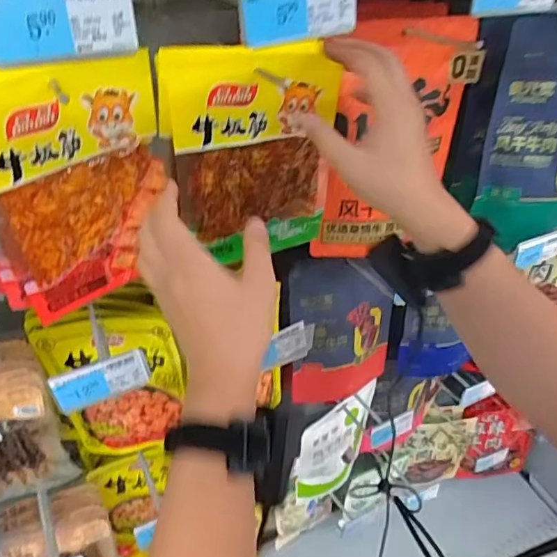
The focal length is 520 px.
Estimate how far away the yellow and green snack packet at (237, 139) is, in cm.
48.9
